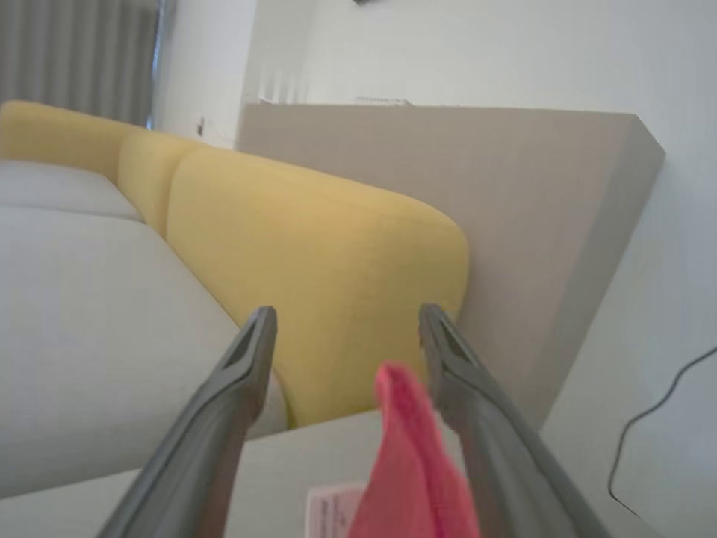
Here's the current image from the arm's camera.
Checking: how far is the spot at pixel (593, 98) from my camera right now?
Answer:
I'd say 0.850 meters.
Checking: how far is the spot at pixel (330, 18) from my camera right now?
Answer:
I'd say 1.637 meters.
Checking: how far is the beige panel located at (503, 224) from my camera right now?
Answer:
I'd say 0.724 meters.
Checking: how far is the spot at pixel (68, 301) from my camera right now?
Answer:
I'd say 0.607 meters.
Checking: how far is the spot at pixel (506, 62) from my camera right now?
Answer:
I'd say 1.012 meters.
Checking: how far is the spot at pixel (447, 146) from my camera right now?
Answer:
I'd say 0.828 meters.
